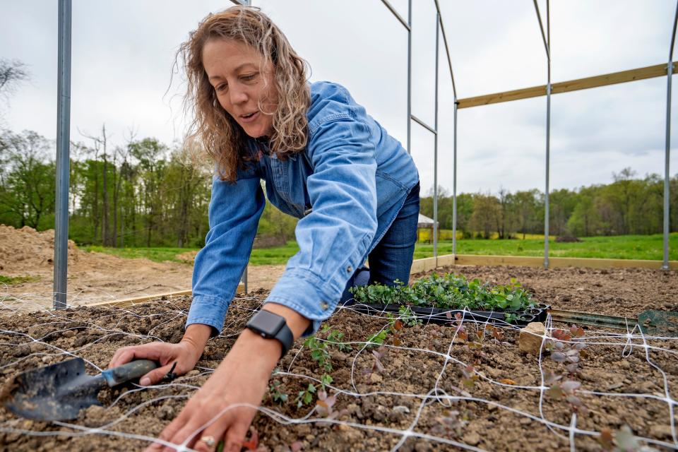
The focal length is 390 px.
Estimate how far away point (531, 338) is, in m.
1.21
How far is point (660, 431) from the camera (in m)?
0.70
